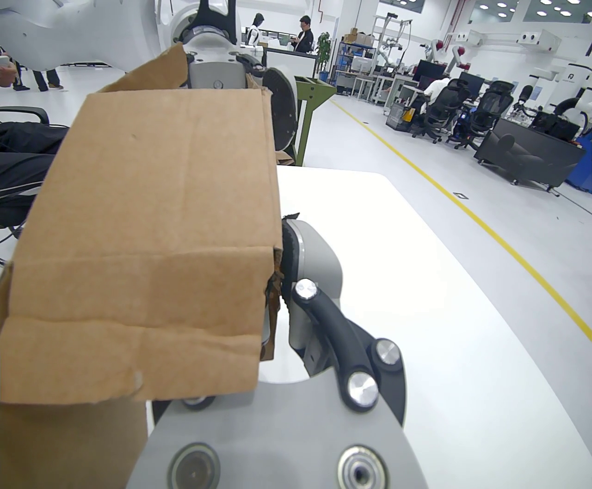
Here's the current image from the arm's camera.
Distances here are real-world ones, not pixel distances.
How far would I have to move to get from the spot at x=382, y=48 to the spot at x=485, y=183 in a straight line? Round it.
About 4.71 metres
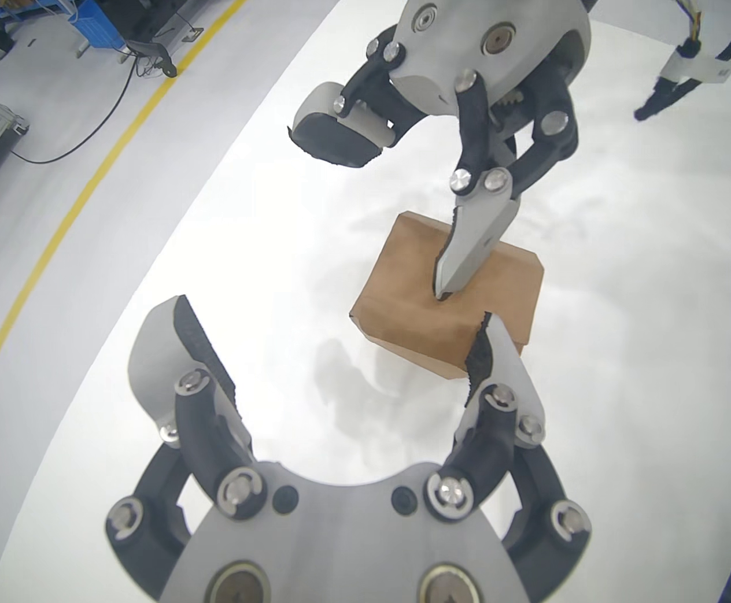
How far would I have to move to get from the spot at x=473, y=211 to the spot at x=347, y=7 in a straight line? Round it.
About 0.45 metres
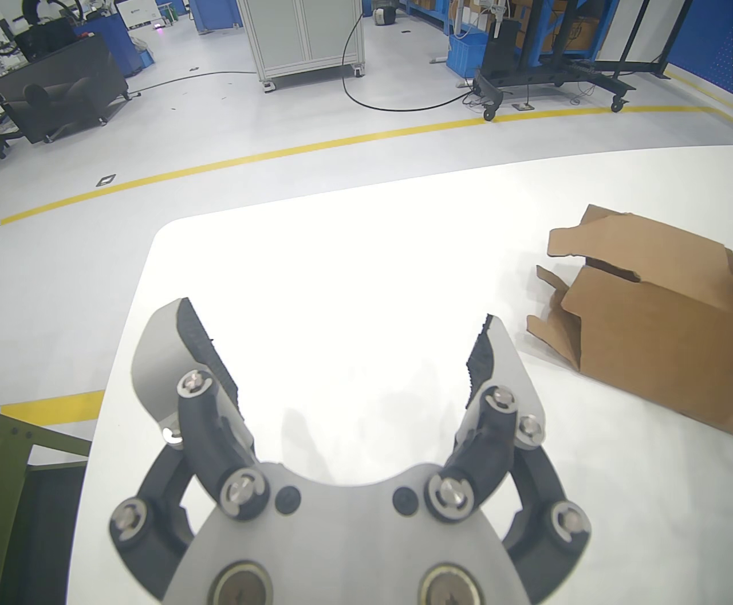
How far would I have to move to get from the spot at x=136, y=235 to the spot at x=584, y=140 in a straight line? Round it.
About 2.63 metres
